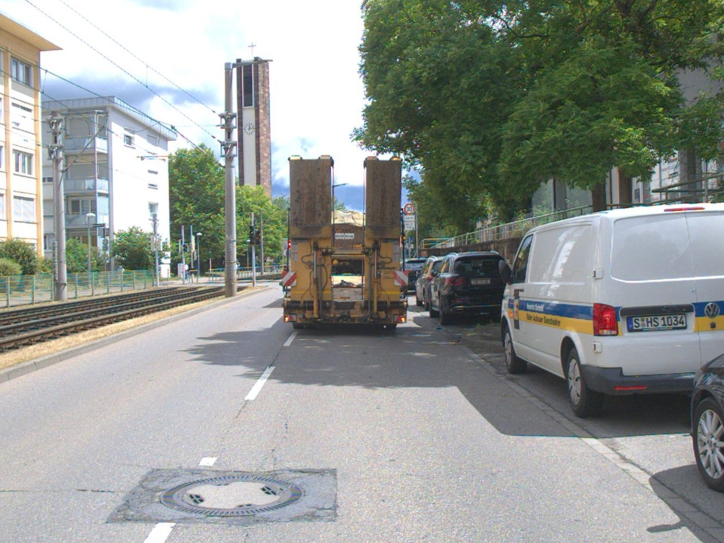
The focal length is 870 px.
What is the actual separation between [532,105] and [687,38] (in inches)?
100

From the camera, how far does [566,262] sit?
9.28 meters

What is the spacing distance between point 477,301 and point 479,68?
7.28 metres

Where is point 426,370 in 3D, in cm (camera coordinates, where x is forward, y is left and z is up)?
(1244, -91, -135)

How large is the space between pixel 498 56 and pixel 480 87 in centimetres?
54

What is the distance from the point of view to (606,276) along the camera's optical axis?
7989 millimetres

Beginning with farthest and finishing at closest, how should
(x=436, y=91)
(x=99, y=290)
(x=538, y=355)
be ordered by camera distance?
(x=99, y=290)
(x=436, y=91)
(x=538, y=355)

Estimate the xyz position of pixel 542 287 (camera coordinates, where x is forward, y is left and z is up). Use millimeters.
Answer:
(10119, -2091, -177)

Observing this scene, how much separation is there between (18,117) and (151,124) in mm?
23141

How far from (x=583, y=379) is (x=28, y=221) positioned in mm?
49474

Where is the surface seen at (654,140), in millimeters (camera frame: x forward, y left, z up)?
(12016, -4021, 1722)

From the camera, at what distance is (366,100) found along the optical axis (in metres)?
17.5

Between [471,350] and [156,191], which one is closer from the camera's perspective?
[471,350]

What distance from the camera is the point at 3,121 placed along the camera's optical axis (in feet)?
163

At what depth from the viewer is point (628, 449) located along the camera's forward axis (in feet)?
23.6

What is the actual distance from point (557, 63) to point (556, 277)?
16.9ft

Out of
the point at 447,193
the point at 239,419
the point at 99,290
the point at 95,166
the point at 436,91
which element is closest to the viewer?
the point at 239,419

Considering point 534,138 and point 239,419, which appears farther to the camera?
point 534,138

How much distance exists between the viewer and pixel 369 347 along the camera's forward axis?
51.4 feet

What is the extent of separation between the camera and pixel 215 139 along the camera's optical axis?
33.6 m

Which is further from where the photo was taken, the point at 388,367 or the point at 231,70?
the point at 231,70

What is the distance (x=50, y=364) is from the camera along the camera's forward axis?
12514mm

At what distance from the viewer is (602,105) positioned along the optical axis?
44.7 ft
